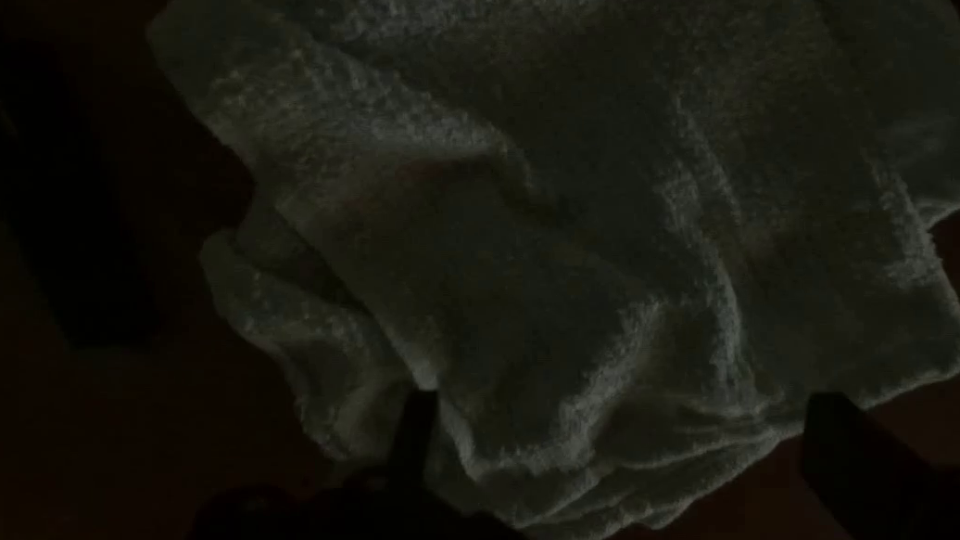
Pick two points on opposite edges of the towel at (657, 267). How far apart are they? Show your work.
True size ≈ 21.9 cm
Edge pixels: (204, 267), (941, 267)
Apparent size = 941 − 204 = 737 px
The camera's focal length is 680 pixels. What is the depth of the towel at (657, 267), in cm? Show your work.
Distance = focal length × true size / apparent size = 680 × 21.9 / 737 = 20.2 cm
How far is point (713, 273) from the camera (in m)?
0.193
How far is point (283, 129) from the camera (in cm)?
17.5
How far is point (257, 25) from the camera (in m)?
0.163
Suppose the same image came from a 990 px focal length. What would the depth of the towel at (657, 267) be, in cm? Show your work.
Distance = focal length × true size / apparent size = 990 × 21.9 / 737 = 29.4 cm
